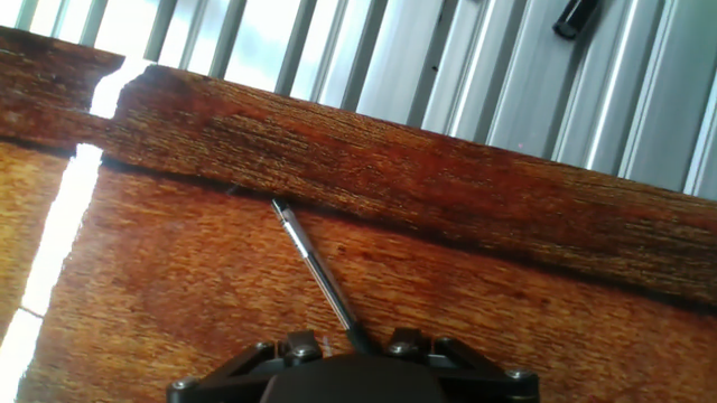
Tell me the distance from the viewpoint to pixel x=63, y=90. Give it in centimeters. 30
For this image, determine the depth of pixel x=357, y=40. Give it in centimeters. 30
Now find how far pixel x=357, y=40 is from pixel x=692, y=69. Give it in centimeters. 19
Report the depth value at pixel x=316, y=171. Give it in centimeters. 29
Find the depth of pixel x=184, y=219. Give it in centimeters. 29
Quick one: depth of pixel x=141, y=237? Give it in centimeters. 29
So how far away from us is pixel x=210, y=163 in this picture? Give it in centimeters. 29
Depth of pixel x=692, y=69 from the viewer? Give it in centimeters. 29
